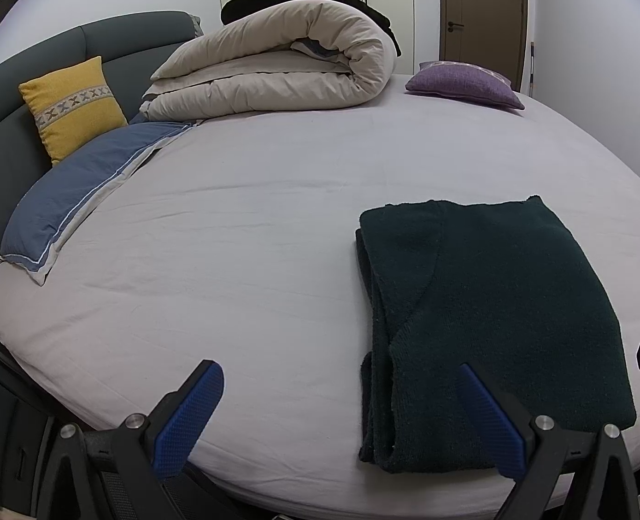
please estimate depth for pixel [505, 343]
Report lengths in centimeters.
~16.8 centimeters

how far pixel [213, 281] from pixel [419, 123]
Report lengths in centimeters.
~59.4 centimeters

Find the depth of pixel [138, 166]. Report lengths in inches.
~25.9 inches

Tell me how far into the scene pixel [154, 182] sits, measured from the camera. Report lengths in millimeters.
~526 millimeters

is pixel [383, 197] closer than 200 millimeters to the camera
no

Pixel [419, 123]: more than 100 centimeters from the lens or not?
no

